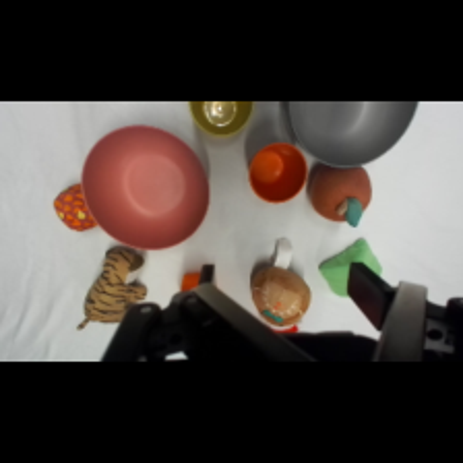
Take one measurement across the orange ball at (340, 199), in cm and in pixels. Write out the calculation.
Actual span ≈ 7.6 cm
Edge pixels: (340, 168), (340, 220)
Span in the image = 220 − 168 = 52 px
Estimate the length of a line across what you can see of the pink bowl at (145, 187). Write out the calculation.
Actual span ≈ 17.4 cm
Edge pixels: (144, 127), (144, 249)
Span in the image = 249 − 127 = 122 px
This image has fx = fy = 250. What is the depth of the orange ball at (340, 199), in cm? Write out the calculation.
Depth = focal length × actual span / span in the image = 250 × 7.6 / 52 = 36.5 cm
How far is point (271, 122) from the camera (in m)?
0.387
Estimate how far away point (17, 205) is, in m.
0.402
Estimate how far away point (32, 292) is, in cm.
45.7
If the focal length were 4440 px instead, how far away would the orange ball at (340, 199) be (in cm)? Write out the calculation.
Depth = focal length × actual span / span in the image = 4440 × 7.6 / 52 = 648.9 cm
